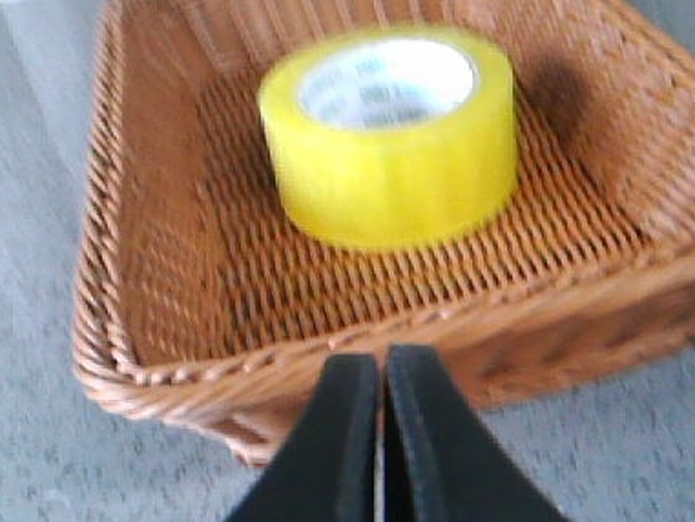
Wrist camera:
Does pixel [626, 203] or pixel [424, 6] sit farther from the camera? pixel [424, 6]
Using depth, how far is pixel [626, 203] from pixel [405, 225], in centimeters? 9.2 centimetres
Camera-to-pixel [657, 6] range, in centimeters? 53.0 centimetres
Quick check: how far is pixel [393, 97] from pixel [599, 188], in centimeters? 11.0 centimetres
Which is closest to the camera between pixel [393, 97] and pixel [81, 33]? pixel [393, 97]
